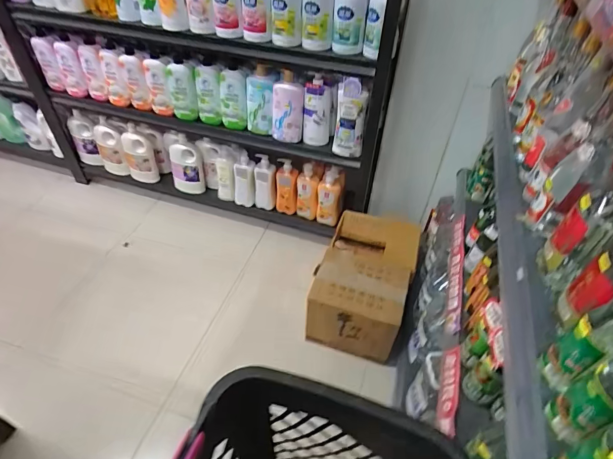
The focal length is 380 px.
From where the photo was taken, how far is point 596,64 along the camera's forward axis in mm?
588

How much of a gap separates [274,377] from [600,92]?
2.104 feet

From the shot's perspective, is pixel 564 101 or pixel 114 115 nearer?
pixel 564 101

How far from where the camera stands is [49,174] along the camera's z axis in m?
2.11

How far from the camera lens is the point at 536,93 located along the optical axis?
2.463 ft

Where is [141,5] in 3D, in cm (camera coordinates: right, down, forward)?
(-50.2, -68.5, 115.7)

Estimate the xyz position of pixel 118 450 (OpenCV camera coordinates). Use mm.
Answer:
(-597, 704, 1210)

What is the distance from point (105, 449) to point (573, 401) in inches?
52.96

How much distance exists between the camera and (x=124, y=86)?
4.507 ft

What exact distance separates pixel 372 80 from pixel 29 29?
123.1cm

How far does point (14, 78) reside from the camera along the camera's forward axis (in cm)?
150.3

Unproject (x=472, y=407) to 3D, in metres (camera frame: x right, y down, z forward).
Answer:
(0.330, 0.356, 0.756)

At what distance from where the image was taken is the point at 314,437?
630 mm

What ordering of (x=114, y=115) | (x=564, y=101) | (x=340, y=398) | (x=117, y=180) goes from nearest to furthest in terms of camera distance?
(x=340, y=398) < (x=564, y=101) < (x=114, y=115) < (x=117, y=180)

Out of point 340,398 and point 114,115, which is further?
point 114,115

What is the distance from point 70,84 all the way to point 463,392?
1.65m

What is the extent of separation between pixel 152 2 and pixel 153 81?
0.863 ft

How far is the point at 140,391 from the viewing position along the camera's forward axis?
122.8cm

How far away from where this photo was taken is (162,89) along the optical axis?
1.35 meters

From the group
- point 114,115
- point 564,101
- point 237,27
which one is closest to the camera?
point 564,101

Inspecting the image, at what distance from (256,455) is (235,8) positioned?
114.2 cm

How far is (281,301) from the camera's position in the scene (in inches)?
64.14

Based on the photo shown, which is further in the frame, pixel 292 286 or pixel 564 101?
pixel 292 286
